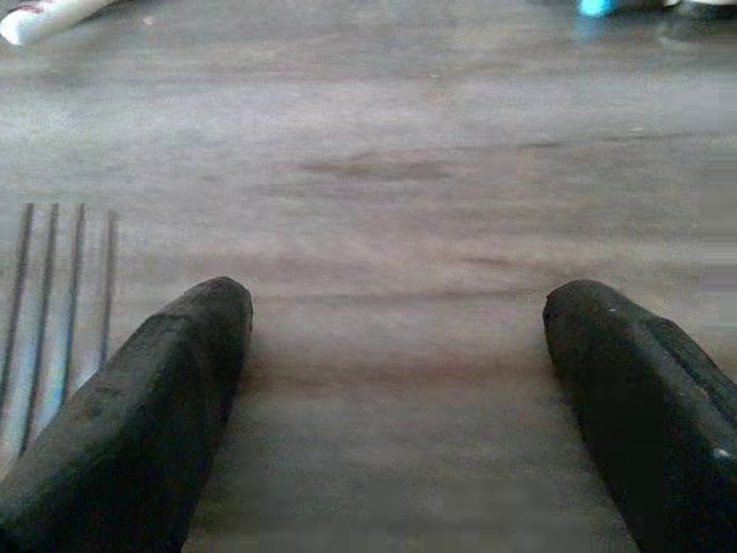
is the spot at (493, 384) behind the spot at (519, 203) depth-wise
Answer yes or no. no
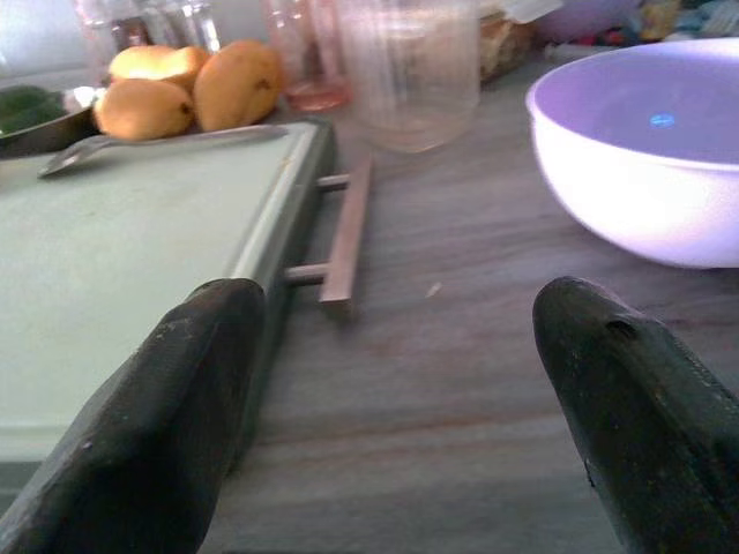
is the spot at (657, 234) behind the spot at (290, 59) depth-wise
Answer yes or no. no
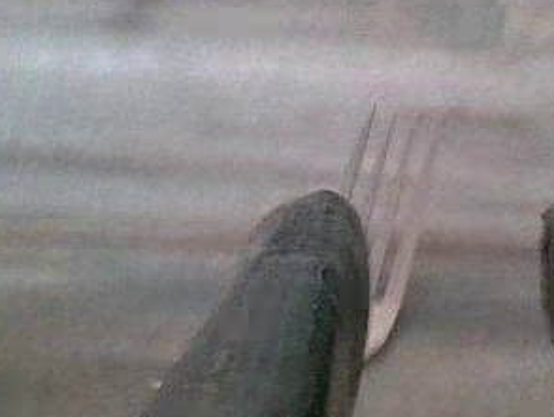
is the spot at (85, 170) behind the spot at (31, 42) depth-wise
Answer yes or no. no
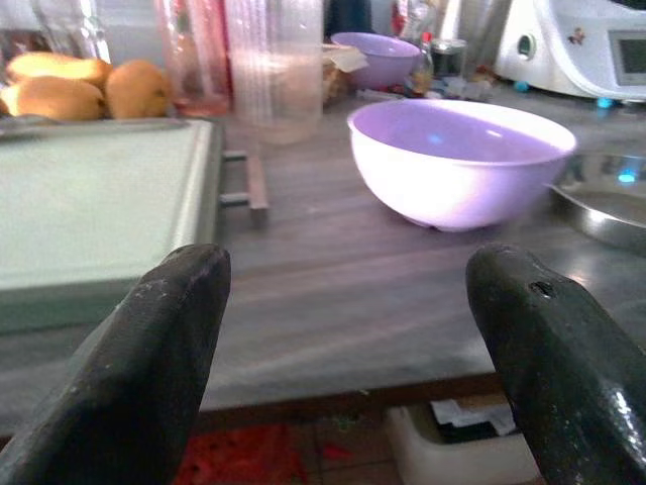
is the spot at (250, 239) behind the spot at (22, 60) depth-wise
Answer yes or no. no
